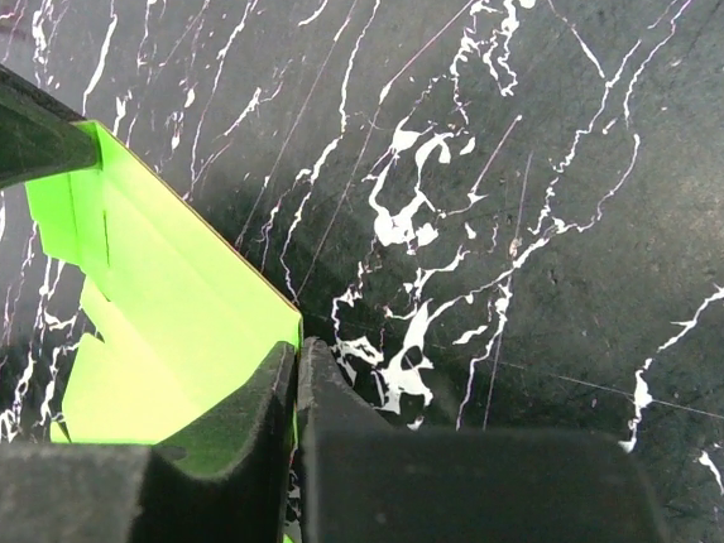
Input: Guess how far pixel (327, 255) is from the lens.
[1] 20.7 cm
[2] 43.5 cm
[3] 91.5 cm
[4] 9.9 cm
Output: 1
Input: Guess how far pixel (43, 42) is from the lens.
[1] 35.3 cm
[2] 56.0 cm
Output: 1
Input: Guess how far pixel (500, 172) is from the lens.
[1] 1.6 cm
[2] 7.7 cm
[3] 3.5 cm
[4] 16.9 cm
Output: 4
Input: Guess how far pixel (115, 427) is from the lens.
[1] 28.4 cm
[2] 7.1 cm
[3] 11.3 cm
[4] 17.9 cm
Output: 1
